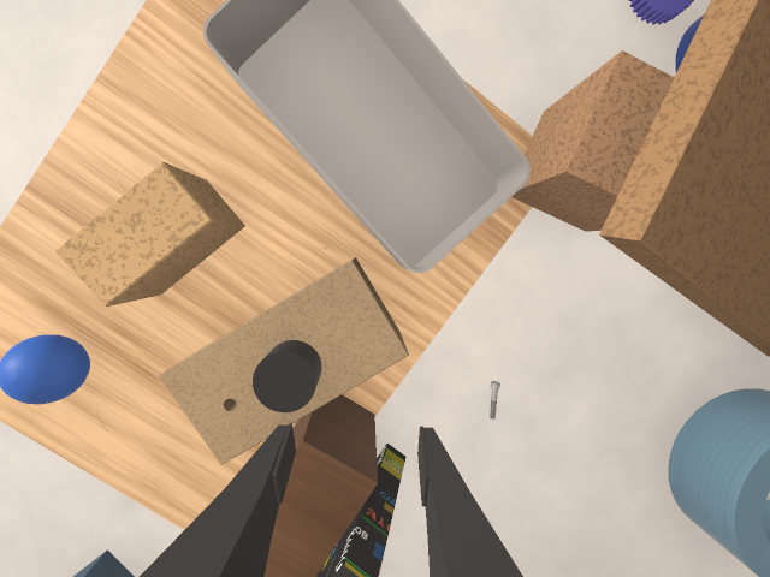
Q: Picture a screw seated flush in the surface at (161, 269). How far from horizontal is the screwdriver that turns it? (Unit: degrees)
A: 1
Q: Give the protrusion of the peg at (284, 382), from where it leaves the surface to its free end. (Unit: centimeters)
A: 2.1
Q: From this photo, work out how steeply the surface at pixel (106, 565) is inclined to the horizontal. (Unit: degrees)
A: 90
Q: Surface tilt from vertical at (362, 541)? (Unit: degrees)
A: 0
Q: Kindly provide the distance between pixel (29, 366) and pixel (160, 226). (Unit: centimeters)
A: 11.0
